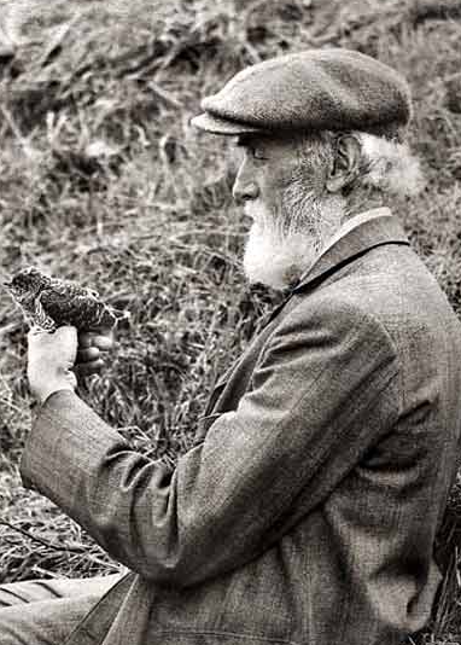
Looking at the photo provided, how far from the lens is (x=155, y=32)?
622 cm

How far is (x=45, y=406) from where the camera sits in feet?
7.89

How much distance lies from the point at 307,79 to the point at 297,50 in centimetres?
339

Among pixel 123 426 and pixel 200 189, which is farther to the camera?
pixel 200 189

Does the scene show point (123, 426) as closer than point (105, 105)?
Yes

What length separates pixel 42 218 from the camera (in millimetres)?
5493

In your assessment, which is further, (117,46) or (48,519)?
(117,46)

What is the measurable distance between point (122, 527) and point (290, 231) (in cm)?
80

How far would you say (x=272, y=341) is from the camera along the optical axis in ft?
7.45

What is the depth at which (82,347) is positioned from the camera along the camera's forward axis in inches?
103

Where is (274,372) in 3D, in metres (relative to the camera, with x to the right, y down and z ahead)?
(0.09, 0.10, 2.17)

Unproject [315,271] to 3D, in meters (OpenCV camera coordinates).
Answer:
(0.19, -0.11, 2.42)

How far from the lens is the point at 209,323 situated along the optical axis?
4.36 meters

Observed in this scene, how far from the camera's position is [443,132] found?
4926 mm

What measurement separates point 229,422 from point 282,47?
4.14 meters

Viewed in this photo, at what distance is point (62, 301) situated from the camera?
2508mm

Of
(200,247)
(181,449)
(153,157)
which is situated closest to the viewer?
(181,449)

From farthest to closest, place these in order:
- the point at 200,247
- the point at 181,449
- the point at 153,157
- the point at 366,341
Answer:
the point at 153,157 > the point at 200,247 > the point at 181,449 > the point at 366,341

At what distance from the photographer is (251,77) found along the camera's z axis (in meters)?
2.47

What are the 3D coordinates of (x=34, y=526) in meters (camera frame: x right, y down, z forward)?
(-0.69, 0.72, 3.87)

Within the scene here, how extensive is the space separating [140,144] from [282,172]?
3.19 meters

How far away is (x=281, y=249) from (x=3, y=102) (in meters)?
4.06

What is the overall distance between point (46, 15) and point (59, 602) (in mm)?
4843
